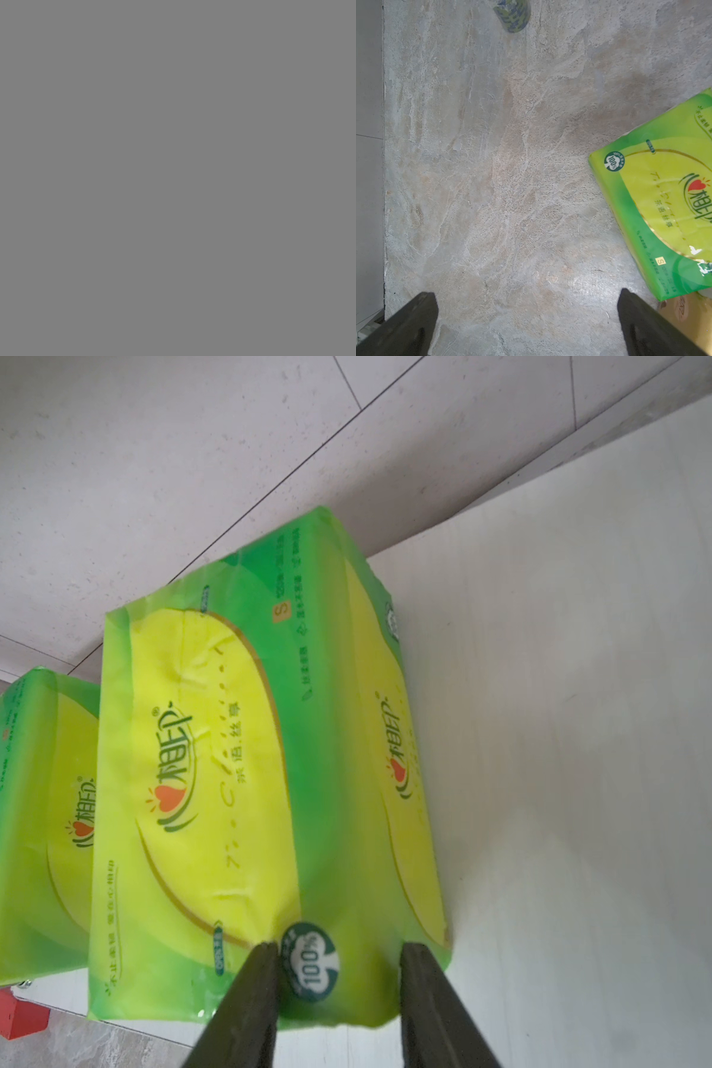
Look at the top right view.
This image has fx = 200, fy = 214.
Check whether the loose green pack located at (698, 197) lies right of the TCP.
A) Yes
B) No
A
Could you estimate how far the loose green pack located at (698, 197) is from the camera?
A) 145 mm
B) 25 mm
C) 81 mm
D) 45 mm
A
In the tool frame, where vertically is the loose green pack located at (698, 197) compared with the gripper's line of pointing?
Up: 16 mm.
